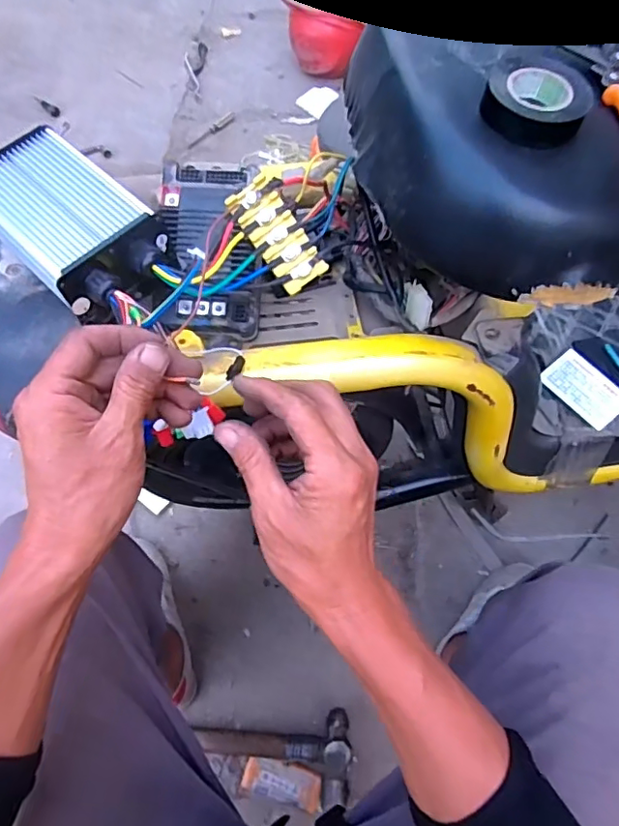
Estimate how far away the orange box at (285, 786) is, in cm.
79.6
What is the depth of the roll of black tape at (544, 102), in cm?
33.6
